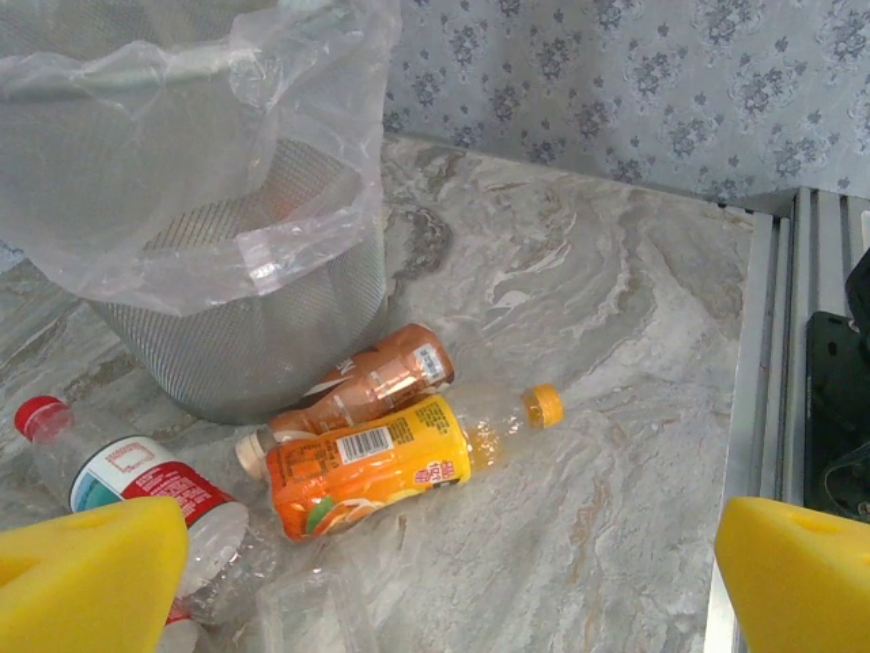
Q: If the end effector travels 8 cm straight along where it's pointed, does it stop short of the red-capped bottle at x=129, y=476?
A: Yes
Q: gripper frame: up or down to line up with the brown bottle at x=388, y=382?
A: down
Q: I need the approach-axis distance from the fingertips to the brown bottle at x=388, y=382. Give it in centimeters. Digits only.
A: 25.4
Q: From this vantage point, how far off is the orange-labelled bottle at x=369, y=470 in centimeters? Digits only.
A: 33.0
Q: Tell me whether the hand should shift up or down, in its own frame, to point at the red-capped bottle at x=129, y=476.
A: down
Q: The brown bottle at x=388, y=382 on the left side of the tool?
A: Yes
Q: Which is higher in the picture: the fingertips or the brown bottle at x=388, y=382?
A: The brown bottle at x=388, y=382
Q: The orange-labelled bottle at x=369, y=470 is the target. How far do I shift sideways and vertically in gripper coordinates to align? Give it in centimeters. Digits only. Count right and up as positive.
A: (-4.8, -15.0)
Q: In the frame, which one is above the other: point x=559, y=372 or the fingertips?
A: Point x=559, y=372
